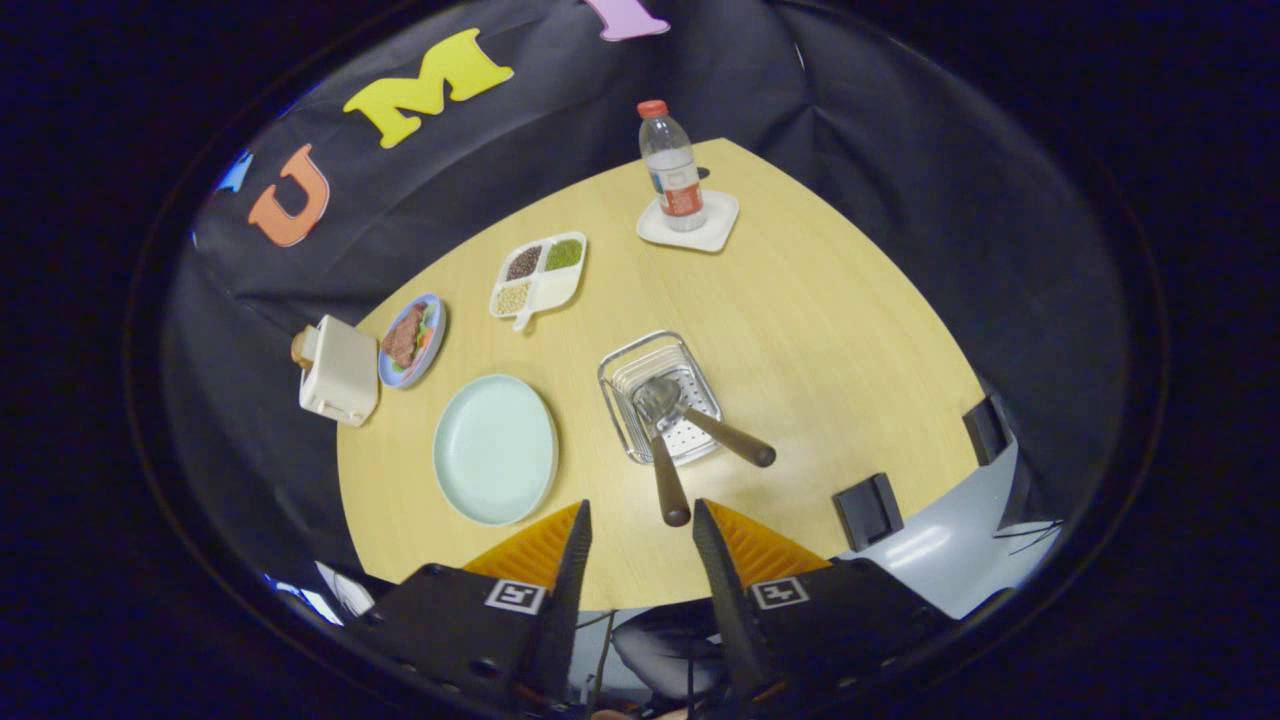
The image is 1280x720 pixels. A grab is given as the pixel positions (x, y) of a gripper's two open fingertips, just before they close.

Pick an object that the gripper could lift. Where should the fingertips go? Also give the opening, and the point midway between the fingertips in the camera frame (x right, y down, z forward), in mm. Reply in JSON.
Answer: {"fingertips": [[728, 471], [748, 422]], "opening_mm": 33, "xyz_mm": [49, 51, 166]}

